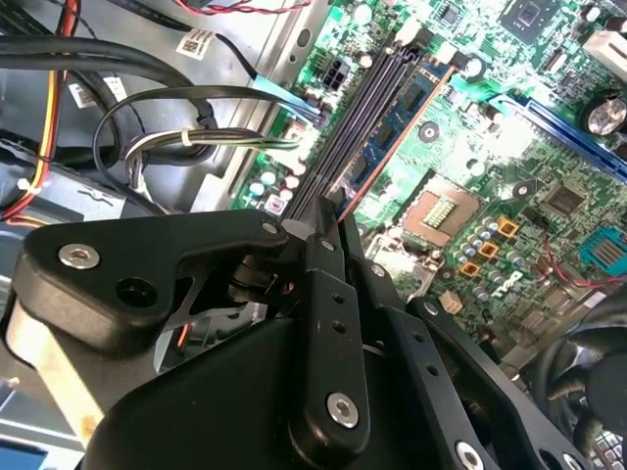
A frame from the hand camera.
Along the viewing direction, how far away is point (125, 114)? No need to be exact. Tell me briefly. Answer: Maybe 21 cm.
Say the depth of point (368, 197). No need to be exact. Tell me briefly. Answer: Approximately 24 cm.
Pick the nearer of point (603, 312) and point (76, 33). Tell me briefly. Answer: Point (76, 33) is closest.
